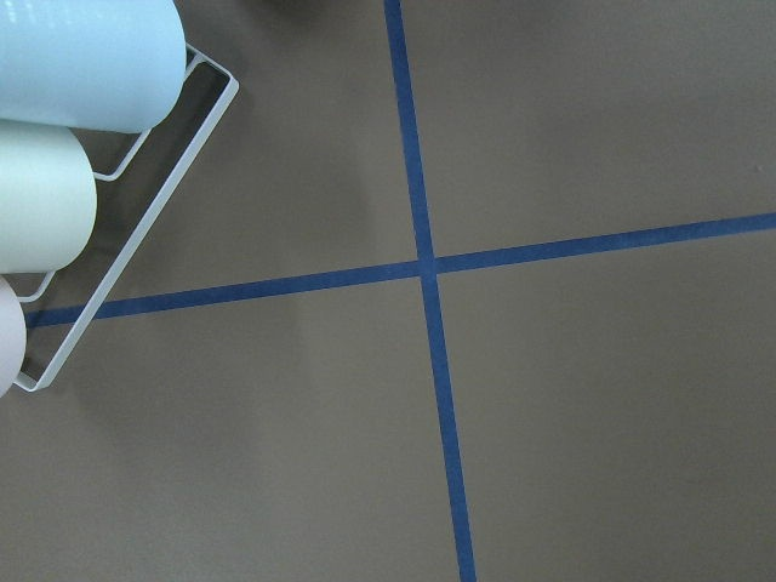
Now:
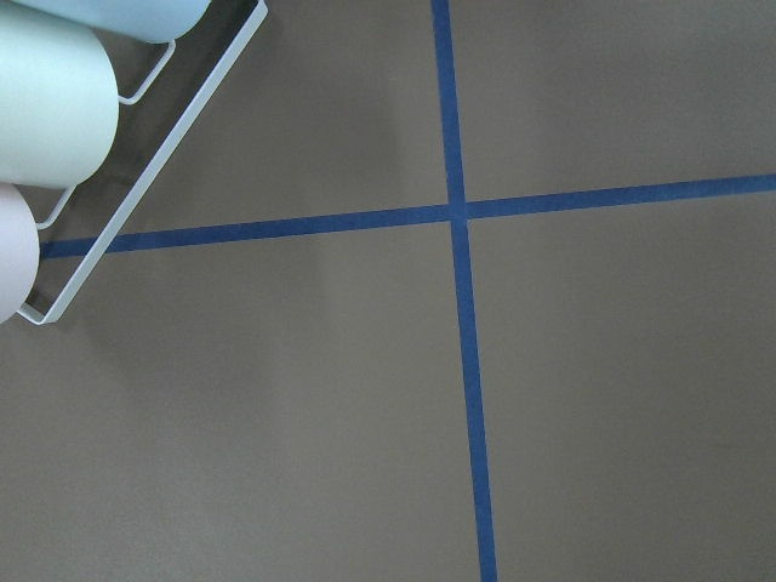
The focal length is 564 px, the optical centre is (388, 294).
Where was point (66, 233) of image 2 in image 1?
[55, 301]
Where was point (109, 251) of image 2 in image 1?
[97, 317]
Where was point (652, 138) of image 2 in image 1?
[609, 190]
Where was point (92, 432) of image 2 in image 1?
[86, 491]
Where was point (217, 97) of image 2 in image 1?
[195, 168]
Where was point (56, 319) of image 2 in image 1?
[48, 384]
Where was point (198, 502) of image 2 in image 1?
[189, 556]
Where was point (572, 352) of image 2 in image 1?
[543, 396]
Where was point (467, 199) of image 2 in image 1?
[435, 255]
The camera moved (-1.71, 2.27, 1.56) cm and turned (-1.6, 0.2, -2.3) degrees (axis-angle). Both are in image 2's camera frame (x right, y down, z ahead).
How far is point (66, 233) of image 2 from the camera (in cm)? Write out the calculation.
Match in image 1: (55, 301)
Lens distortion: small
Corrected for the turn = (55, 301) rotated by (1.6, -0.2, 2.3) degrees = (53, 272)
Shift in y = 272 − 233 = 39 px
Pixels from centre = 272 − 294 = -22 px
Depth = (focal length × move down − pixels from centre × move ahead) / shift = (564 × 2.27 − (-22) × 1.56) / 39 = (1280.28 − (-34.32)) / 39 = 1314.6 / 39 = 33.7 cm
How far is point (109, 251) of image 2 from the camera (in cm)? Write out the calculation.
Match in image 1: (97, 317)
Lens distortion: small
Corrected for the turn = (97, 317) rotated by (1.6, -0.2, 2.3) degrees = (94, 290)
Shift in y = 290 − 251 = 39 px
Pixels from centre = 290 − 294 = -4 px
Depth = (focal length × move down − pixels from centre × move ahead) / shift = (564 × 2.27 − (-4) × 1.56) / 39 = (1280.28 − (-6.24)) / 39 = 1286.52 / 39 = 33.0 cm
